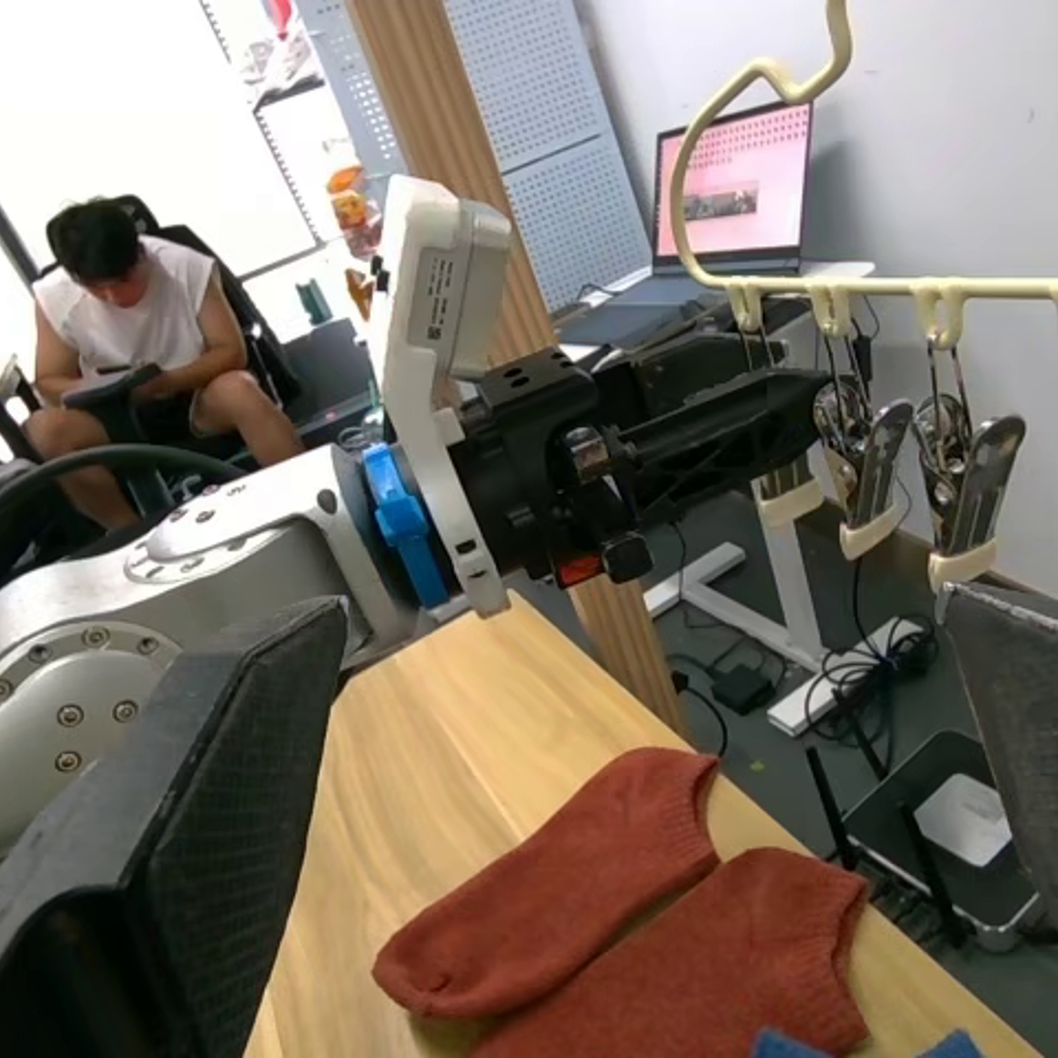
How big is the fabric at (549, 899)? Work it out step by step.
Real size ≈ 18.0 cm
Edge pixels: (408, 1007), (710, 778)
Size in the image = √((710 - 408)² + (1007 - 778)²) = 379 px
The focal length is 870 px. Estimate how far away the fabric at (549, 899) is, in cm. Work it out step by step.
Distance from the camera = focal length × real size / size in the image = 870 × 18.0 / 379 = 41.3 cm
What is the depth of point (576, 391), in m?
0.233
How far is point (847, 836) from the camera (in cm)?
104.6
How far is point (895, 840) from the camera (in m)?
1.045
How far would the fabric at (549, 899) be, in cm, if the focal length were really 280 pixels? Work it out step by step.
Distance from the camera = focal length × real size / size in the image = 280 × 18.0 / 379 = 13.3 cm
